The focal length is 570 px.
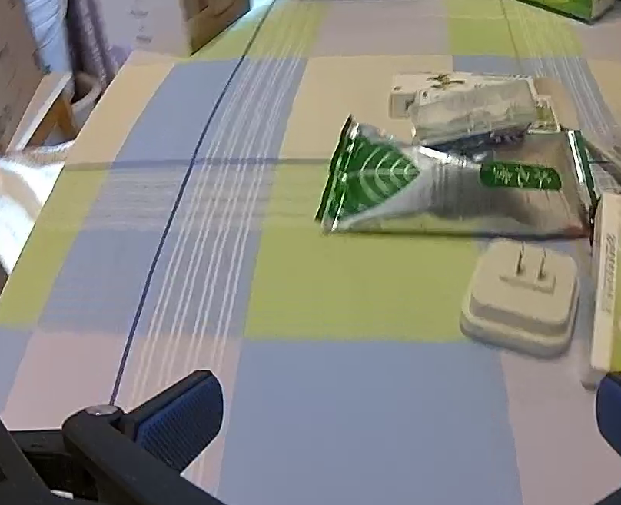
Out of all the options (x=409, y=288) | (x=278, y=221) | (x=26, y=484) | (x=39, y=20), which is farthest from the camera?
(x=39, y=20)

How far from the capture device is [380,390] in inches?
11.80

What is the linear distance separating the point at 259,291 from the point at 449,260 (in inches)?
4.84

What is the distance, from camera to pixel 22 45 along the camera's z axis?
1.226 meters

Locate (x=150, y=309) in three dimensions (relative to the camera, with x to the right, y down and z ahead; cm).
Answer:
(-10.3, 3.6, 35.7)

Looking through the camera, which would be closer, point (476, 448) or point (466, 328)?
point (476, 448)

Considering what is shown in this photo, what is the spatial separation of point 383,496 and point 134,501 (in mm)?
209

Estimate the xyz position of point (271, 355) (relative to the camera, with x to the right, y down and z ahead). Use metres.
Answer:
(-0.023, 0.058, 0.324)

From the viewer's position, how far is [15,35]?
1180 mm

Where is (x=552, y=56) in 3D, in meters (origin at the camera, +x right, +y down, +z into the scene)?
(0.250, -0.208, 0.540)

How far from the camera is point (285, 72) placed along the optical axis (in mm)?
550

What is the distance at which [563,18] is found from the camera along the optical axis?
602 mm

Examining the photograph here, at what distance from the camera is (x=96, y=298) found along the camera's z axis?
1.206ft

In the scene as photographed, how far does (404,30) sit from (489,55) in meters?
0.104

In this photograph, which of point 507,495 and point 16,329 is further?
point 16,329

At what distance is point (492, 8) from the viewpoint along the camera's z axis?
0.628m

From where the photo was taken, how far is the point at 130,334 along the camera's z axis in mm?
343

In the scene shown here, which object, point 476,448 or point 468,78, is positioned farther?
point 468,78

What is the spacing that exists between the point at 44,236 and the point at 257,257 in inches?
7.11

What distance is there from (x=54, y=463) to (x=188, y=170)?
38.2cm

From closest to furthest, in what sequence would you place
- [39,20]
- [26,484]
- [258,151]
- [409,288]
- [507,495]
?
[26,484] < [507,495] < [409,288] < [258,151] < [39,20]

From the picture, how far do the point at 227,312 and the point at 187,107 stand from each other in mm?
252

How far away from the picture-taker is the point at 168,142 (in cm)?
48.5
